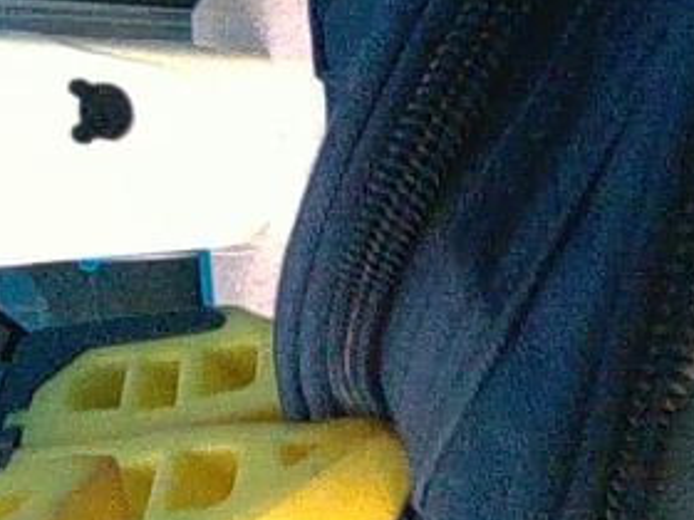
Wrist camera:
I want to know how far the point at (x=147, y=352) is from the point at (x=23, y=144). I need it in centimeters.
In the real scene, the point at (x=147, y=352) and the point at (x=23, y=144) are separated by 45.0 cm, point to point.
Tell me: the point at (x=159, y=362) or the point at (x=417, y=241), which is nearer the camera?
In the depth comparison of the point at (x=159, y=362) and the point at (x=417, y=241), the closer one is the point at (x=417, y=241).
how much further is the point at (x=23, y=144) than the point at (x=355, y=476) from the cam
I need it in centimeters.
The point at (x=23, y=144) is farther from the camera than the point at (x=355, y=476) by 43.7 cm.
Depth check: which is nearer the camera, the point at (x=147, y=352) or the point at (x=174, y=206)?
Of the point at (x=147, y=352) and the point at (x=174, y=206), the camera is closer to the point at (x=147, y=352).
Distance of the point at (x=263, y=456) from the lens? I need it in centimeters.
The camera is separated from the point at (x=263, y=456) by 15.5 cm.
